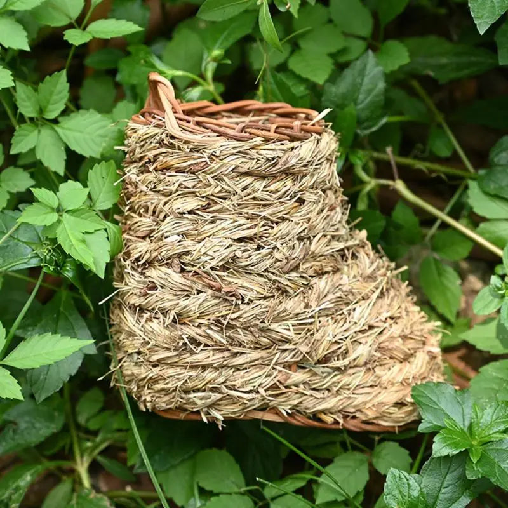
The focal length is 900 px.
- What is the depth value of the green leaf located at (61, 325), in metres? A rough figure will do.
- approx. 0.41 metres
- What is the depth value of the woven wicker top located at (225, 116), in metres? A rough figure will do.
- approx. 0.40 metres
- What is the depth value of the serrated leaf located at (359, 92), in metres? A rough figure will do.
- approx. 0.44 metres
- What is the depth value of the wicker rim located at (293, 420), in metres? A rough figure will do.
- approx. 0.38 metres
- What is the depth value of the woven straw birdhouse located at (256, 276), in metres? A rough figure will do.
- approx. 0.38 metres
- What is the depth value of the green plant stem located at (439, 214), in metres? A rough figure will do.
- approx. 0.47 metres
